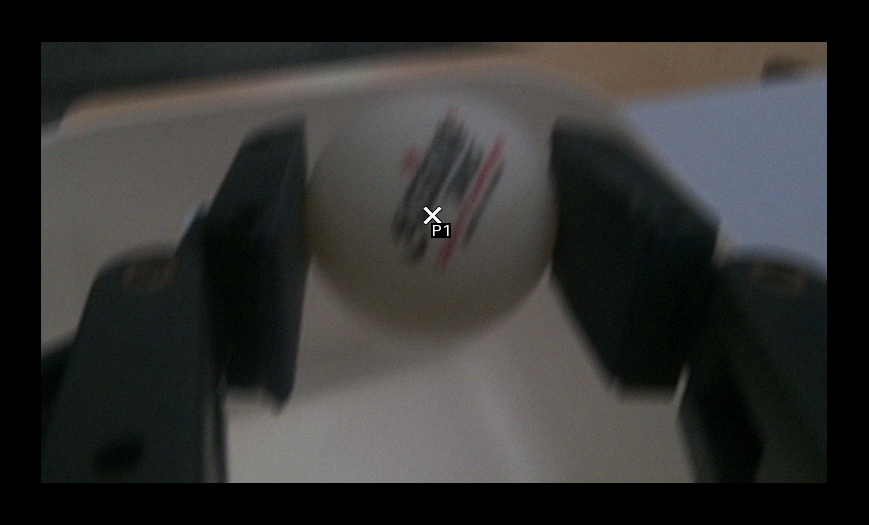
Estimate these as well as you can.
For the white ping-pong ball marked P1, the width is 4.2 centimeters.
